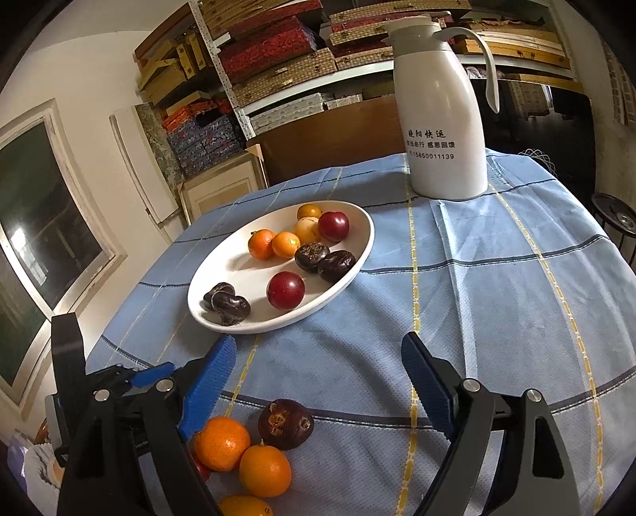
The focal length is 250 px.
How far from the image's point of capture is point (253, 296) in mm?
291

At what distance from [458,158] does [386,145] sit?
0.834 meters

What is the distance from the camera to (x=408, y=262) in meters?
0.259

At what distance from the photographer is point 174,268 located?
47.1 cm

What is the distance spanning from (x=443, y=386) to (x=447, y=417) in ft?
0.039

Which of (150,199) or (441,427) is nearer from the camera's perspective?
(441,427)

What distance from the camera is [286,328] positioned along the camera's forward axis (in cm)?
24.0

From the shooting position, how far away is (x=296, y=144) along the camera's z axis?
3.565 feet

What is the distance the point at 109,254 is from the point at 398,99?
1.517 metres

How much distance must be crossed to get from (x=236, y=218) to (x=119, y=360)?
1.356ft

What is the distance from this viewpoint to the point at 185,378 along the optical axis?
0.249ft

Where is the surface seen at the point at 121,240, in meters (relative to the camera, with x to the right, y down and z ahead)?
(-1.111, -0.167, 1.028)

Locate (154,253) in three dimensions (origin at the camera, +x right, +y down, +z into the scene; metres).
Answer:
(-1.003, -0.103, 1.235)

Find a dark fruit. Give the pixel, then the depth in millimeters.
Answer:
[285,424], 145 millimeters

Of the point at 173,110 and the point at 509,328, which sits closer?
the point at 509,328

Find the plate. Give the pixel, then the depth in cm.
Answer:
(238, 278), 33.6 cm

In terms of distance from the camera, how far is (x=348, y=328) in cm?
21.7

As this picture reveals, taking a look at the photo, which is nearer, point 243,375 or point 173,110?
point 243,375

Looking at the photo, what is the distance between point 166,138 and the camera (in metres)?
1.233
